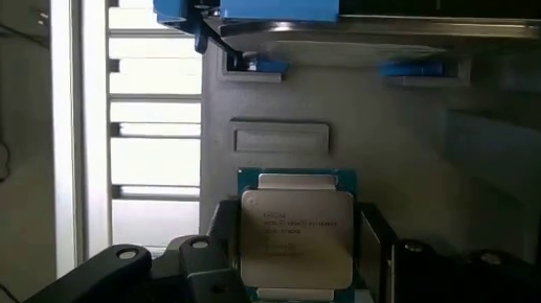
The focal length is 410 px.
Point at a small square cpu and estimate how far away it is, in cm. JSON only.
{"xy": [296, 224], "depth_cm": 13.7}
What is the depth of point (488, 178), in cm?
18.8
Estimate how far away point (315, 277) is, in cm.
13.5
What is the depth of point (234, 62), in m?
0.217
